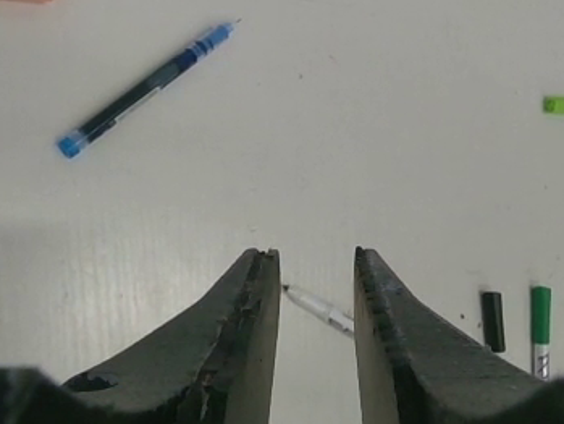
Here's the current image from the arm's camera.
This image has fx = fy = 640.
Would pulling the dark blue pen near (172, 72) toward the white pen near (315, 306) mean dragging it to the left in the image? Answer: no
If the photo were rotated 90 degrees clockwise, would the white pen near (315, 306) appear above or below the dark blue pen near (172, 72)? Answer: below
